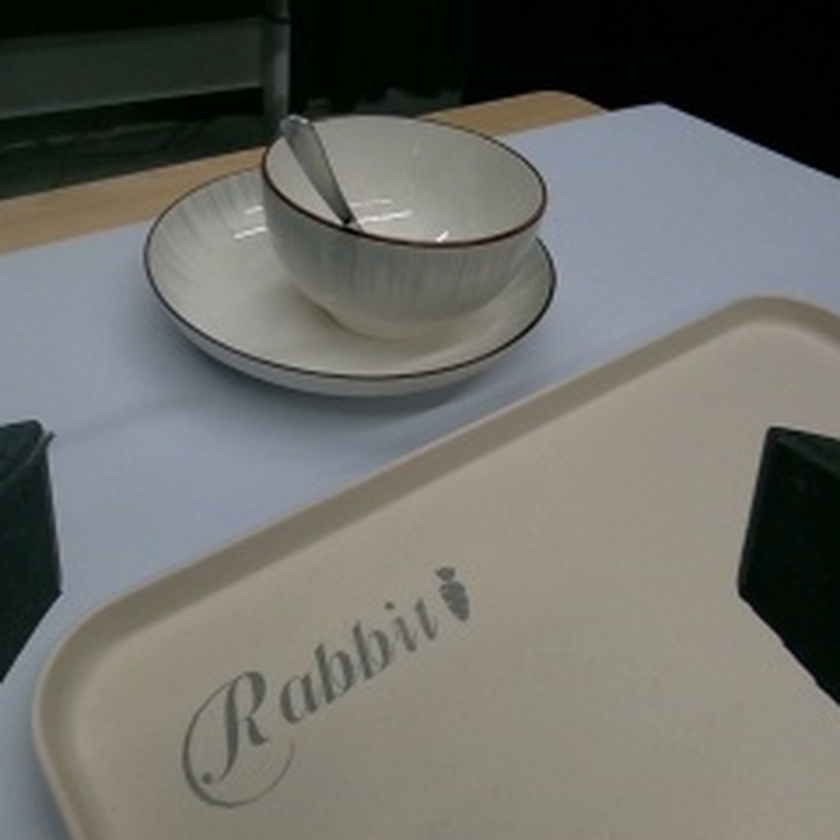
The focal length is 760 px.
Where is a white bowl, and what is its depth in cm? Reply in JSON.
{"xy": [446, 194], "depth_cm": 34.3}
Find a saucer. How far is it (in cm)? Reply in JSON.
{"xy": [236, 306], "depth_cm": 34.4}
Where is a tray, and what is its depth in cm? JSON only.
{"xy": [463, 659], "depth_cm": 22.4}
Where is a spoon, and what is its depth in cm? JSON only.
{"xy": [295, 131], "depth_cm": 30.8}
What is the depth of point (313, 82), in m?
2.252
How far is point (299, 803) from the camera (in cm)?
19.1
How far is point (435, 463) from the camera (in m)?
0.274
